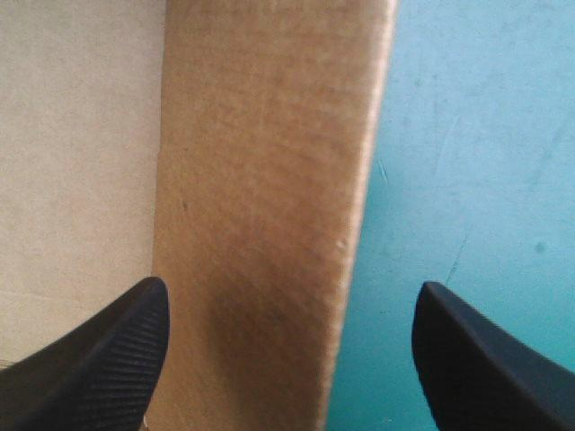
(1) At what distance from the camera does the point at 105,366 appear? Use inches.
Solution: About 3.3 in.
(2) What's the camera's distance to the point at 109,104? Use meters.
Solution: About 0.186 m.
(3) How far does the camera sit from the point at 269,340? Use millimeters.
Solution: About 103 mm.
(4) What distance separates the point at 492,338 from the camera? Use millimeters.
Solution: About 89 mm.
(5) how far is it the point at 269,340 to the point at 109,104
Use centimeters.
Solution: About 13.0 cm.
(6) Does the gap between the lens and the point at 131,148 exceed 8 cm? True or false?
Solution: True.
